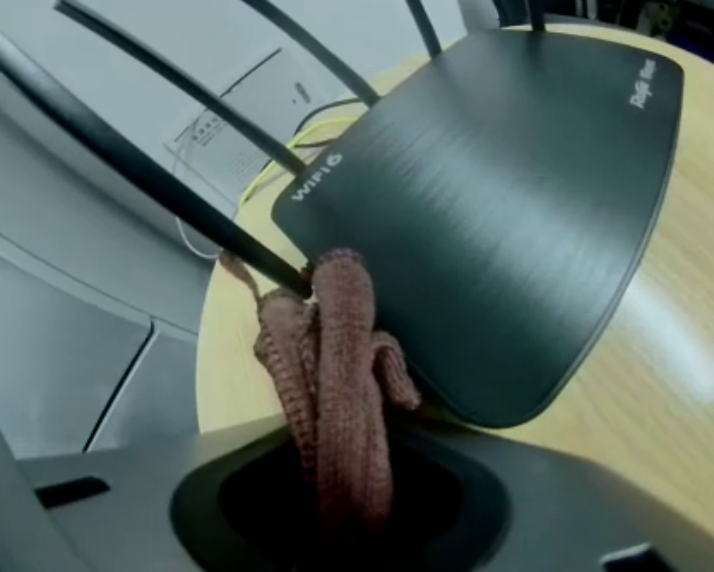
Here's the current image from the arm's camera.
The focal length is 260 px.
Between the point at column 399, row 401 and the point at column 314, row 98, which is further from where the shot was taken? -> The point at column 314, row 98
what is distance between the point at column 273, row 64 and the point at column 396, row 391 -> Approx. 57.7 cm
how far away is the point at column 113, row 194 from the camera in this shot -> Approx. 52.2 cm
